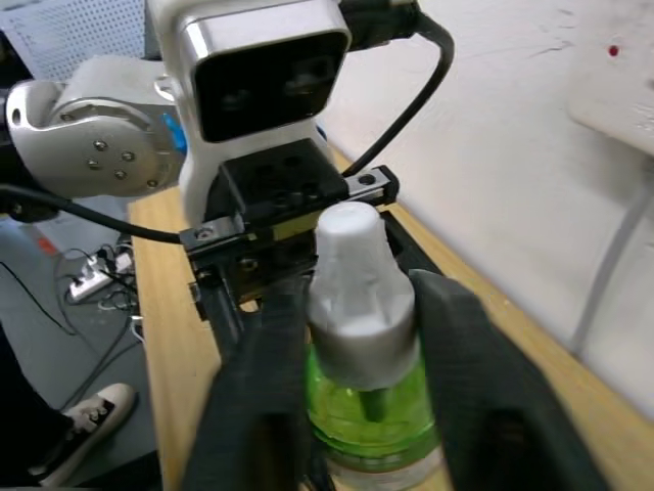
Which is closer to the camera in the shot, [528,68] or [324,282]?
[324,282]

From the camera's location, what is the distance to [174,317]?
0.35 meters

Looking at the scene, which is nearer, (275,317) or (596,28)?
(275,317)

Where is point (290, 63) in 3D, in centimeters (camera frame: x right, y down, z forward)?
(-1.0, -4.9, 10.6)

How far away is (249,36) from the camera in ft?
0.31

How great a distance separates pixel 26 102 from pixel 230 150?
0.12 metres

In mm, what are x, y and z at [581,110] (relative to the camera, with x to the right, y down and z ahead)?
(118, -63, 182)

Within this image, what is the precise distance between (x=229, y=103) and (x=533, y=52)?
210mm

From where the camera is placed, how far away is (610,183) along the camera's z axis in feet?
0.72

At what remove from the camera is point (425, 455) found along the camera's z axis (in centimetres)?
10.3

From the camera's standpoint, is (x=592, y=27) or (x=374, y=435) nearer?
(x=374, y=435)

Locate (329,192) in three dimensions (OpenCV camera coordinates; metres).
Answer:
(0.000, -0.018, 0.133)

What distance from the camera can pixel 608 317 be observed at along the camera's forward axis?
0.26 meters

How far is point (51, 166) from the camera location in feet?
0.61

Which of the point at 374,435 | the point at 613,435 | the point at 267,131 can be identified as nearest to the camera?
the point at 374,435

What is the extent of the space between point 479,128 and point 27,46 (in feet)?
4.22

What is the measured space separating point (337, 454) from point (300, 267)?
0.07 meters

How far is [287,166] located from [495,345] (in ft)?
0.31

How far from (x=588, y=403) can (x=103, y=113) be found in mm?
321

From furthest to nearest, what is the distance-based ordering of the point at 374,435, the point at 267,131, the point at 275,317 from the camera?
the point at 267,131
the point at 374,435
the point at 275,317

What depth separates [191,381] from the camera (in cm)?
30.1

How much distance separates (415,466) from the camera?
0.10 meters

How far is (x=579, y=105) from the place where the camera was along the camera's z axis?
0.18 meters
